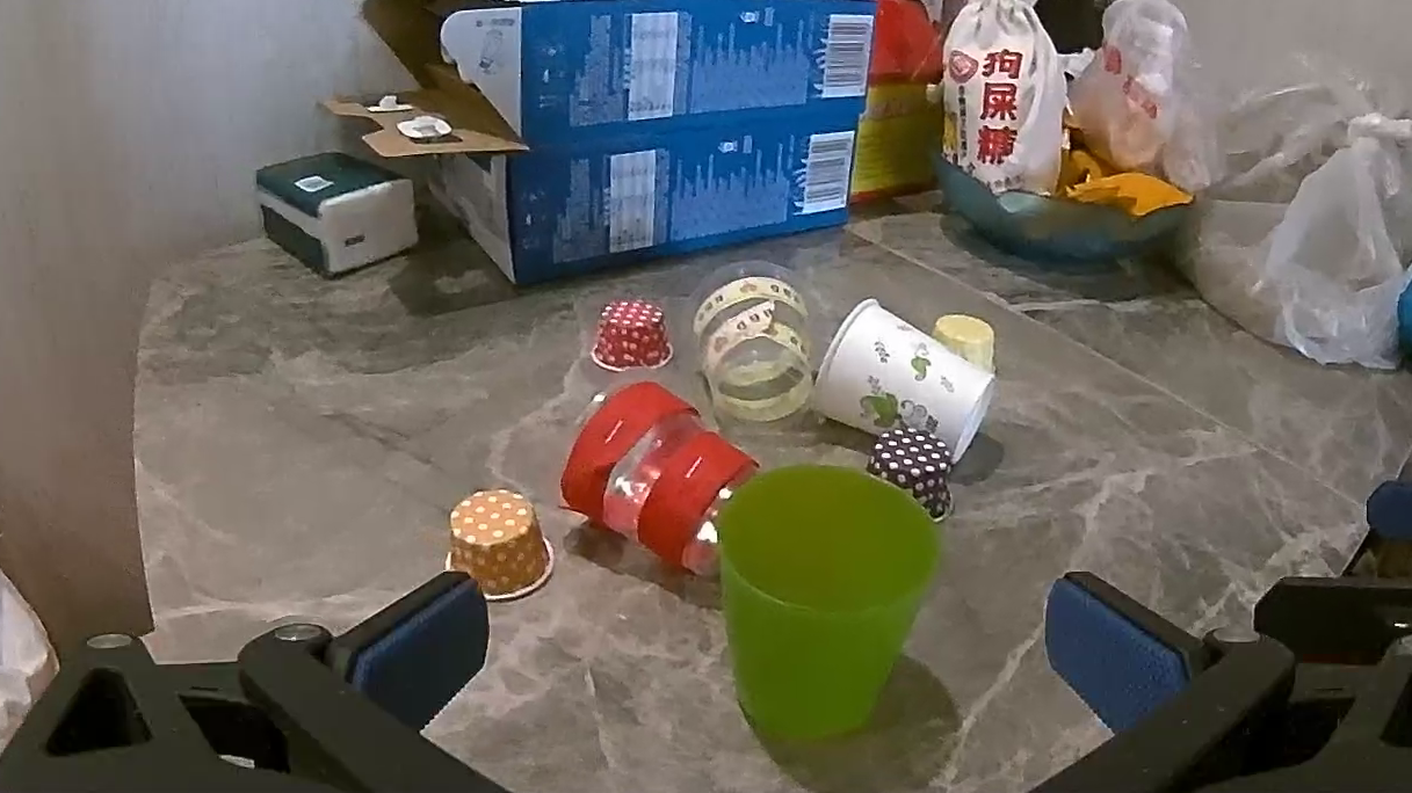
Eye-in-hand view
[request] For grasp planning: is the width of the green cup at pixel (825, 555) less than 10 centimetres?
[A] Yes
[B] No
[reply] A
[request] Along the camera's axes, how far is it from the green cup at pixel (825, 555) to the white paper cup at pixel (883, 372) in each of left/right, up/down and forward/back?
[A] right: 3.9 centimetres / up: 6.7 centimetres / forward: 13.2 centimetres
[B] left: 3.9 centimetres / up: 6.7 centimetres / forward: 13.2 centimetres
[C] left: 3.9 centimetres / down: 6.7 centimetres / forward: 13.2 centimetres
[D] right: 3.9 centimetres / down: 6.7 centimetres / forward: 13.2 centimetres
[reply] A
